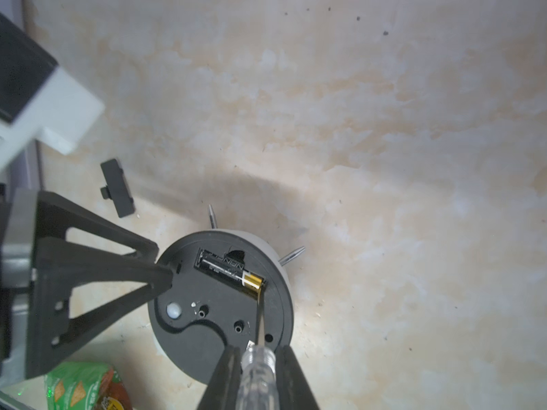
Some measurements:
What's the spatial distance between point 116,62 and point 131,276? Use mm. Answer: 205 mm
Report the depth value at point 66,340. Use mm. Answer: 103 mm
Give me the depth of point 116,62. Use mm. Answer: 219 mm
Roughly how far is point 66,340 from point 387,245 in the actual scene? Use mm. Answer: 216 mm
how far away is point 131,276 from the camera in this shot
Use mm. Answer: 126 mm
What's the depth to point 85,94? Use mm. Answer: 99 mm
